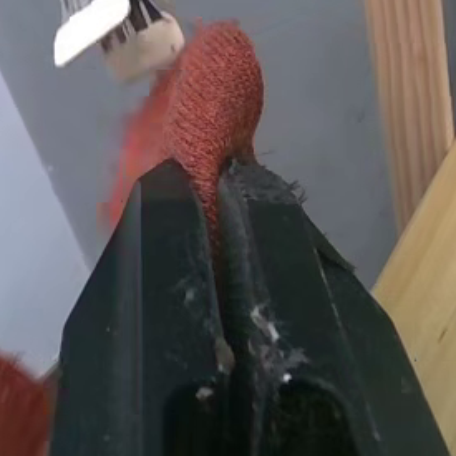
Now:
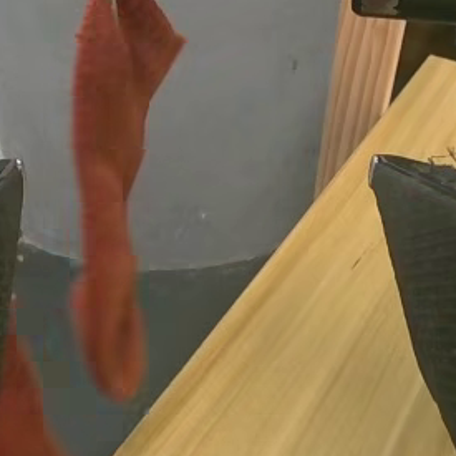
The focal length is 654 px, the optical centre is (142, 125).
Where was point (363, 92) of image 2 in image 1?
[421, 132]
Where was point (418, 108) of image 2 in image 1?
out of view
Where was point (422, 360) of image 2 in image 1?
on the gripper
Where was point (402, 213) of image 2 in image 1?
on the gripper
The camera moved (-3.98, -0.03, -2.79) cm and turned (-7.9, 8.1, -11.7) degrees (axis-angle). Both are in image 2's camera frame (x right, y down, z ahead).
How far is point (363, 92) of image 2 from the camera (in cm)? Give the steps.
Match in image 1: (421, 132)
Lens distortion: small
Without the rotation = (421, 132) rotated by (7.9, -8.1, 11.7) degrees = (320, 89)
Disparity in x = 320 − 363 = -43 px
Pixels from centre = 320 − 142 = 178 px
Depth = (focal length × move right − pixels from centre × move ahead) / disparity = (654 × (-3.98) − 178 × (-2.79)) / (-43) = (-2602.92 − (-496.62)) / (-43) = -2106.3 / (-43) = 49.0 cm
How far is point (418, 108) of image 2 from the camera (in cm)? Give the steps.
Match in image 1: out of view, so can't triangulate
Depth ≈ 48.9 cm
